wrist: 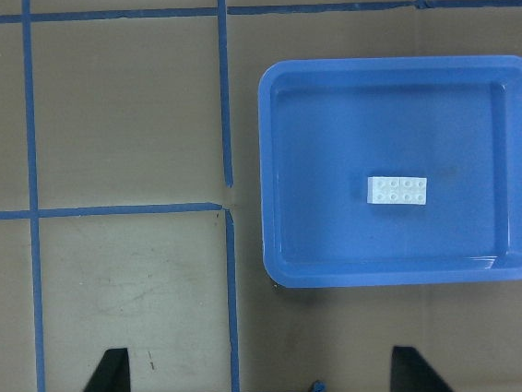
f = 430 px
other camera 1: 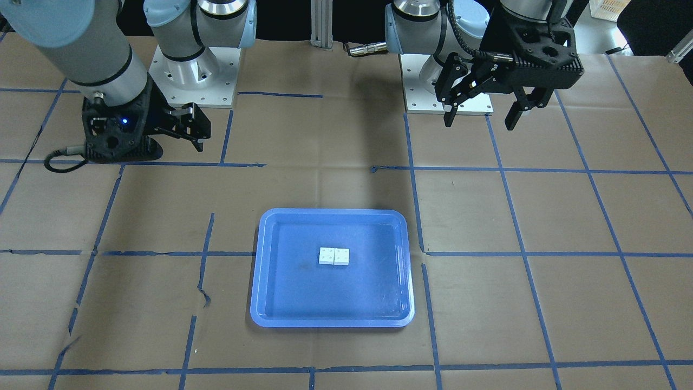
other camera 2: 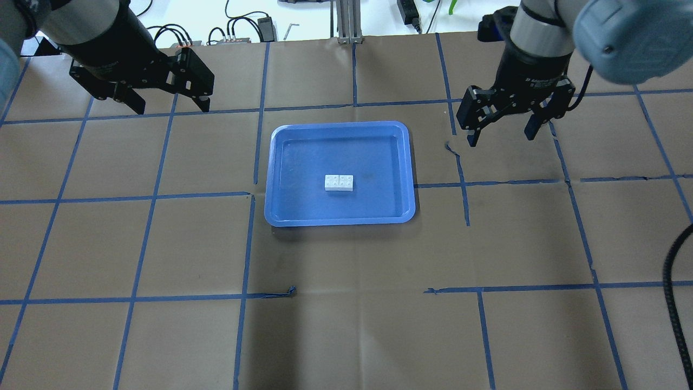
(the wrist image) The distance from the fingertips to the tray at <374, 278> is 38 cm.
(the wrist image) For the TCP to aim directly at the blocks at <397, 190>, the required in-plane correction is 19 cm to the right and 3 cm up.
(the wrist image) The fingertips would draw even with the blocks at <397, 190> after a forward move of 36 cm.
